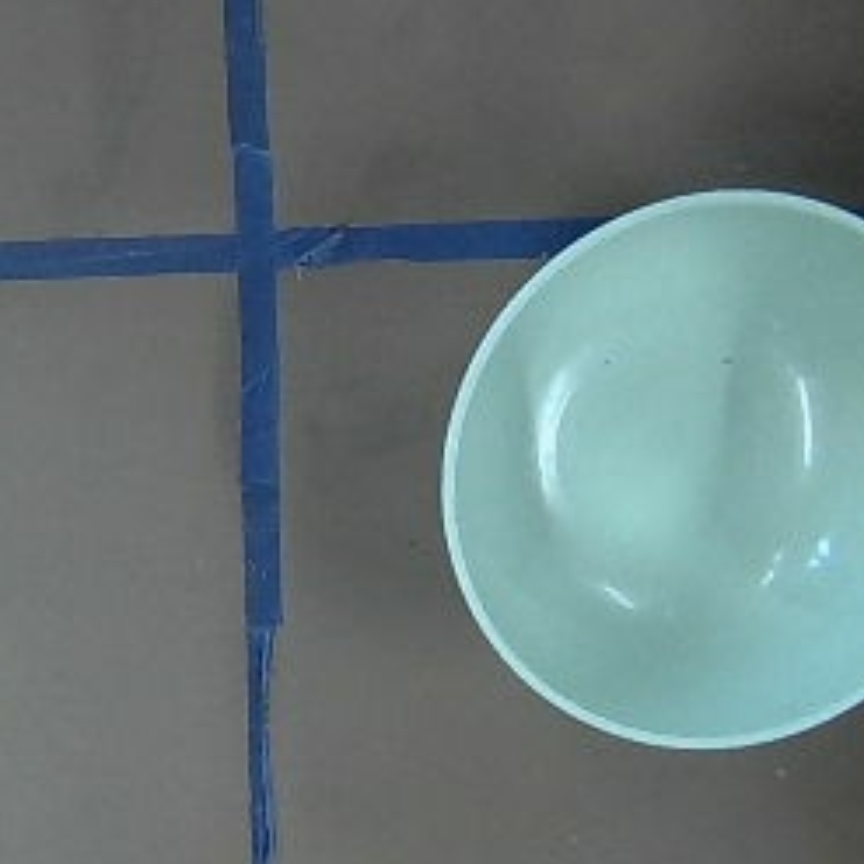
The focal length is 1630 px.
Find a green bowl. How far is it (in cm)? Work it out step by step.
Position in the image: (725, 442)
Edges: (720, 194), (720, 746)
Apparent size = 746 − 194 = 552 px
Actual size ≈ 13.6 cm
Distance from the camera = focal length × actual size ÷ apparent size = 1630 × 13.6 ÷ 552 = 40.2 cm
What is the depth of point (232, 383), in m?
0.438
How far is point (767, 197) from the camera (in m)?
0.381
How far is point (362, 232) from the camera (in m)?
0.431
